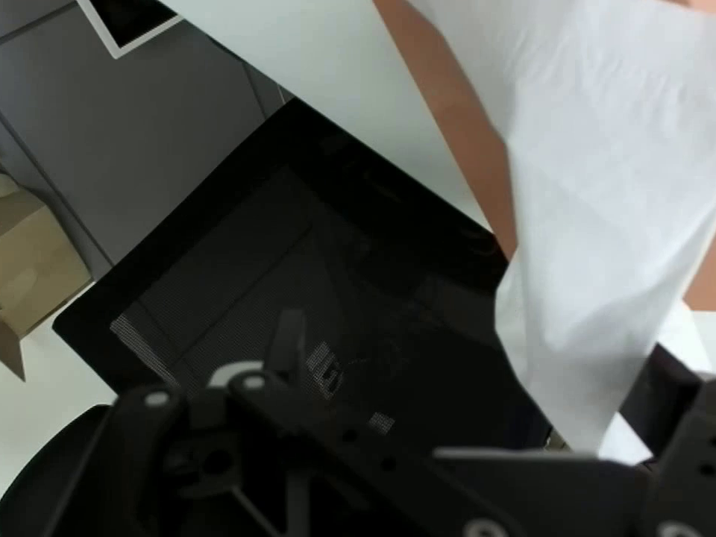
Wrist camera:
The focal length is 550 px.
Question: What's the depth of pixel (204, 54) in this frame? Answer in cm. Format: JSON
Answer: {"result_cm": 142.8}

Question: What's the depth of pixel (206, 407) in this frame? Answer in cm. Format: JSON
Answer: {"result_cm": 11.4}

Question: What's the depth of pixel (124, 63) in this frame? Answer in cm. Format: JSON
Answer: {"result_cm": 125.6}

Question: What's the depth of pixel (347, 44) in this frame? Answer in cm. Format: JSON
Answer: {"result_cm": 42.6}

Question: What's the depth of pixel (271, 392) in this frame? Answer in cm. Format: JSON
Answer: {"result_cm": 11.2}

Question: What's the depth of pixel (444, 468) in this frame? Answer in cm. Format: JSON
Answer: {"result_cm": 8.8}

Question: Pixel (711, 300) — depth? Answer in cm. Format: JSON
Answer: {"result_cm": 23.9}

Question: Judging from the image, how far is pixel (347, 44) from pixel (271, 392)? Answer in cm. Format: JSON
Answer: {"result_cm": 37.2}

